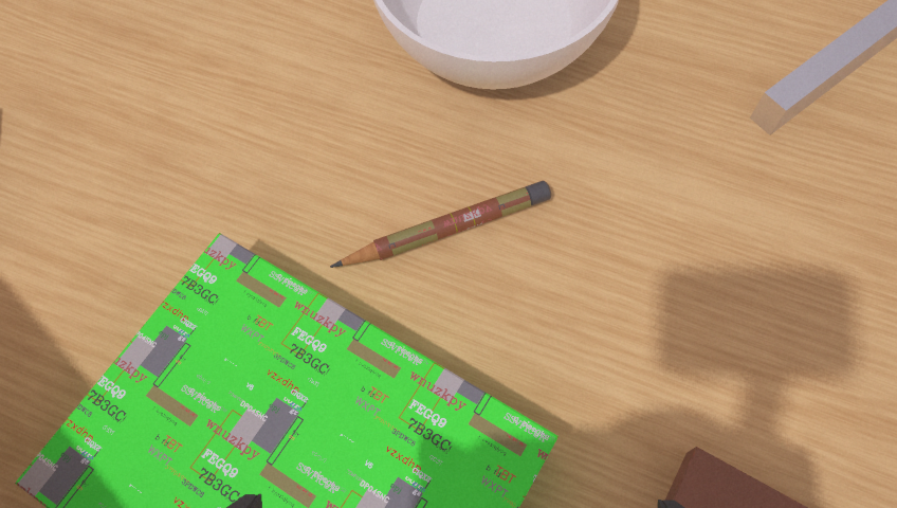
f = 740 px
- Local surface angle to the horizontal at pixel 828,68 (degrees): 1
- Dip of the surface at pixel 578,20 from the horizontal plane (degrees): 52
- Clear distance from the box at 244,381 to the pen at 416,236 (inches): 0.7
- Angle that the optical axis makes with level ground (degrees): 66
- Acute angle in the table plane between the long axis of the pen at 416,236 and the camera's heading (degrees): 74
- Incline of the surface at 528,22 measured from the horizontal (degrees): 0
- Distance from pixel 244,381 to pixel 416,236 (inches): 3.8
